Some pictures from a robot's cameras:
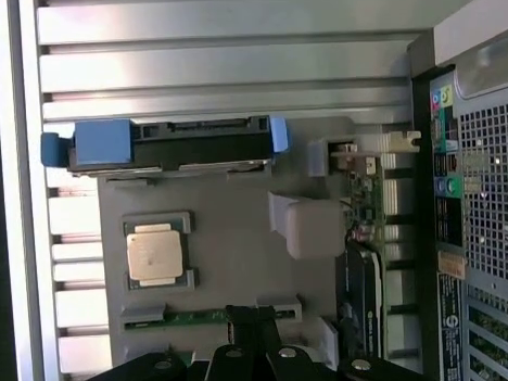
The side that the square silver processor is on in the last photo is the left.
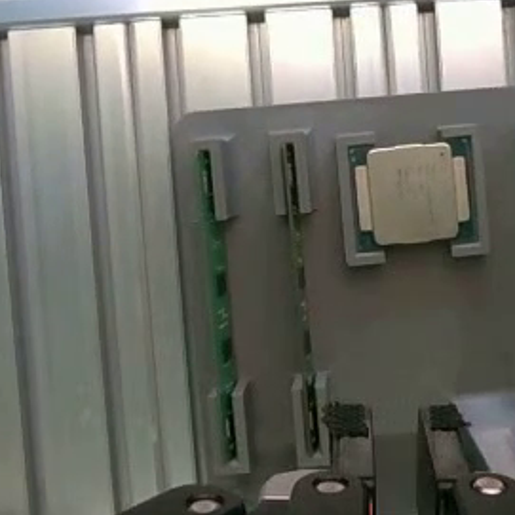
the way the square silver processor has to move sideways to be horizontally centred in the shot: left.
